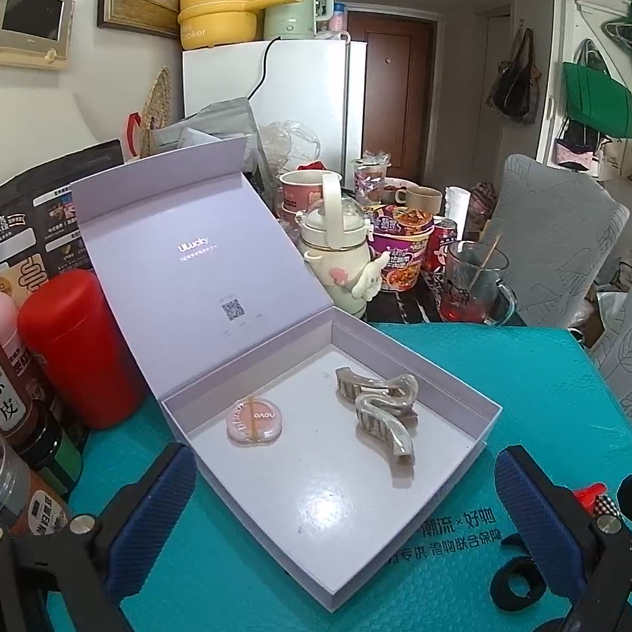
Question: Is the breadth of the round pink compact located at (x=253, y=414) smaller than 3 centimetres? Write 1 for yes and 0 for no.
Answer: 0

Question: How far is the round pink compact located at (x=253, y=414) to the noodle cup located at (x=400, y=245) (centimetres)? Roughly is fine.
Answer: That's roughly 31 centimetres.

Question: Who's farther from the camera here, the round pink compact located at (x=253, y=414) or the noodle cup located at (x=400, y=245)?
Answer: The noodle cup is more distant.

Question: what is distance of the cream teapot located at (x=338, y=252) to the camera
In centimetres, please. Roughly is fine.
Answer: Depth: 42 centimetres.

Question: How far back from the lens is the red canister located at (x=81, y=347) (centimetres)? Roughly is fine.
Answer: Depth: 27 centimetres.

